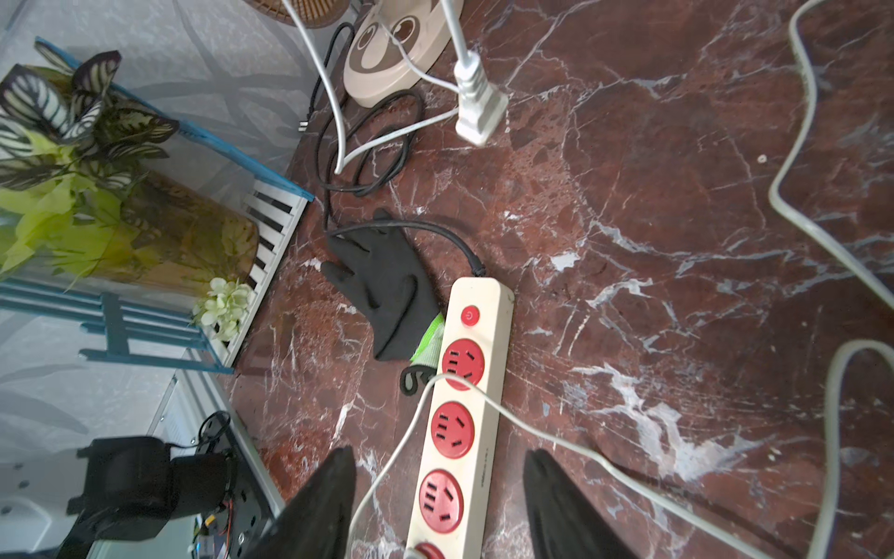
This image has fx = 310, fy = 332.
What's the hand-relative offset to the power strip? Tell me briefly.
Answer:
Shift 1 centimeter right, 15 centimeters down and 6 centimeters forward.
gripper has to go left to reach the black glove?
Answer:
Yes
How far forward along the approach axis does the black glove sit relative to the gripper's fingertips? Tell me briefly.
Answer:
The black glove is 24 centimeters ahead.
